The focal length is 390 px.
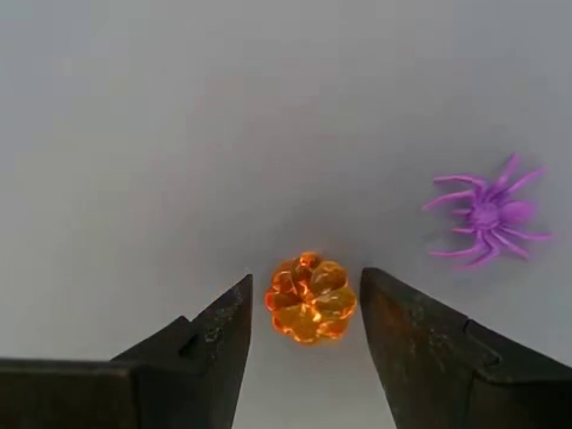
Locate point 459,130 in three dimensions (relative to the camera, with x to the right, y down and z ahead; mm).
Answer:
(43, -21, 98)

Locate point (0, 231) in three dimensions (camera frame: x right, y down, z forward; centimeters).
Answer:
(-8.5, 0.5, 11.0)

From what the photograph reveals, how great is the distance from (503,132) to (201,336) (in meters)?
0.085

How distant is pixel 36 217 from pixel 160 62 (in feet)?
0.190

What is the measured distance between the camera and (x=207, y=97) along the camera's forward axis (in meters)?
0.101

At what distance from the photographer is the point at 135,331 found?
4.37 inches

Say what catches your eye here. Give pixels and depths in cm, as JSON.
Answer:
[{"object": "orange pumpkin", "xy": [311, 297], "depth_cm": 9.9}, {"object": "purple spider", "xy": [486, 215], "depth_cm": 9.9}]

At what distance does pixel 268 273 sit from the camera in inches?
4.16

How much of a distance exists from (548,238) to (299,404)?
79mm

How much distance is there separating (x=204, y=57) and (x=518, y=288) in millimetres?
101

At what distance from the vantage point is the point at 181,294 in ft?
0.355

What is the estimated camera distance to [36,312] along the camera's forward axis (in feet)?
0.369

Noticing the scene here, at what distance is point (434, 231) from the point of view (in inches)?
3.98

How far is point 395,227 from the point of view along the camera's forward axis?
0.102m

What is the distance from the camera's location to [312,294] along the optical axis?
0.325 feet
